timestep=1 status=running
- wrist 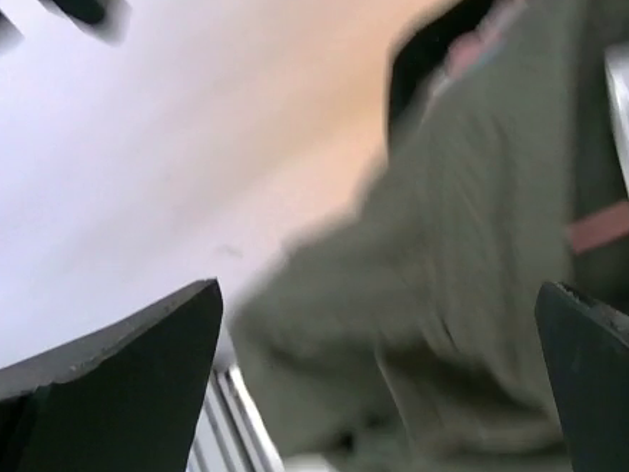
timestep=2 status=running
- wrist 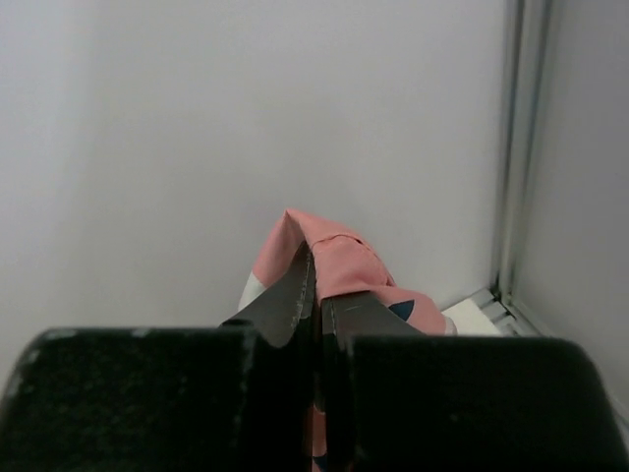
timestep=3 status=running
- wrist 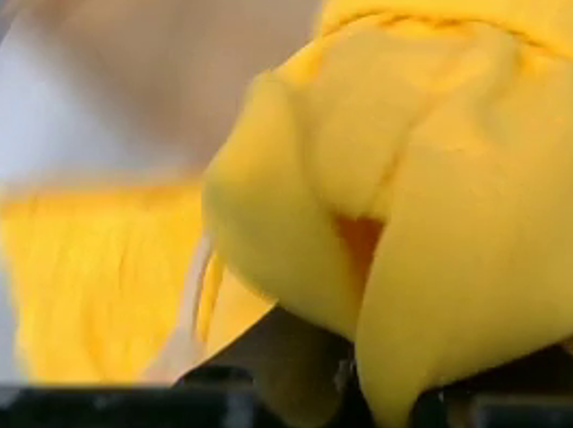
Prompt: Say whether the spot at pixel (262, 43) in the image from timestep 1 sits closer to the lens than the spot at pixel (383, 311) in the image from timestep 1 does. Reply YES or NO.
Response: NO

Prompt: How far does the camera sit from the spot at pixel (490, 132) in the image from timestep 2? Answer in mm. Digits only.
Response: 414

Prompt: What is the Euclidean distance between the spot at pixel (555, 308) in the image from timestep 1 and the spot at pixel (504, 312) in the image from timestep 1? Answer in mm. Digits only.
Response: 71

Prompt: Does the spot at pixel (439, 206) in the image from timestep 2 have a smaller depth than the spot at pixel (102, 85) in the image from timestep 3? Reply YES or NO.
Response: YES

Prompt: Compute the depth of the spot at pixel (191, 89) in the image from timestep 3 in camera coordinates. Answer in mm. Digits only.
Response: 726

